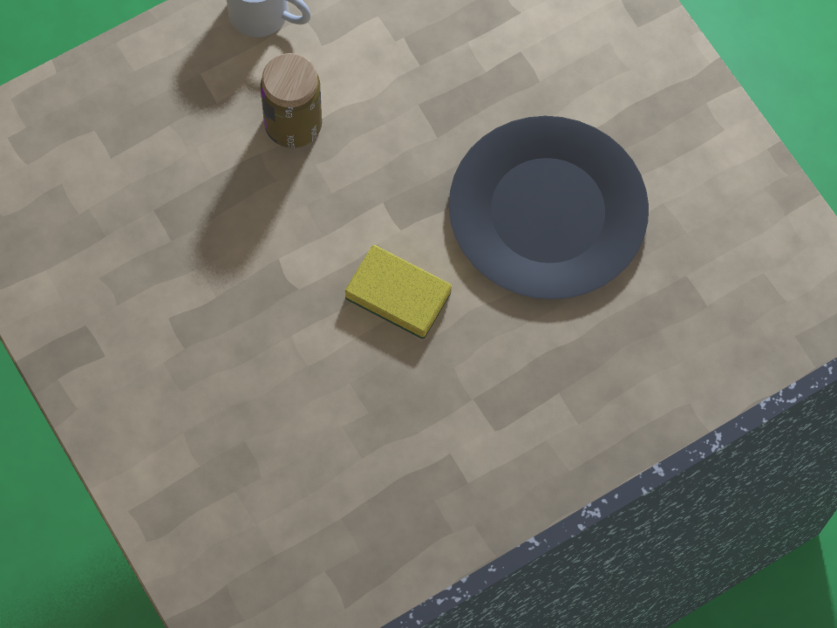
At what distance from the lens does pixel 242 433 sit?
2429 millimetres

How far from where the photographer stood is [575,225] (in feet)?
8.28

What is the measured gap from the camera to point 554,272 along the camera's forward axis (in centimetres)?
249.6

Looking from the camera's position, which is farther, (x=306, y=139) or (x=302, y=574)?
(x=306, y=139)

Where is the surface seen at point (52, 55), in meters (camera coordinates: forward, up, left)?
(3.461, 0.411, 0.582)

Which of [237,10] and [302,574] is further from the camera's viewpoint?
[237,10]

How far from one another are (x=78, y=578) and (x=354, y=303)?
34.86 inches

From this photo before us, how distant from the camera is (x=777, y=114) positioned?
344.9cm

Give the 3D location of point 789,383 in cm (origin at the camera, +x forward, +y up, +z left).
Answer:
(246.2, -7.8, -42.0)

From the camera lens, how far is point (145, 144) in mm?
2554

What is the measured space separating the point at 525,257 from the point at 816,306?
339mm

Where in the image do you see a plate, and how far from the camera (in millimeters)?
(548,207), 2530 millimeters

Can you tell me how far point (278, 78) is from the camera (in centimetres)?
245.4

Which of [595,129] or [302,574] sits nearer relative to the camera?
[302,574]

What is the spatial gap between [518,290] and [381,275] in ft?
0.52

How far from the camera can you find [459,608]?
215.4 centimetres

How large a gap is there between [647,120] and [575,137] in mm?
93

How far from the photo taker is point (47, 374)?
8.034ft

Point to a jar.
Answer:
(291, 100)
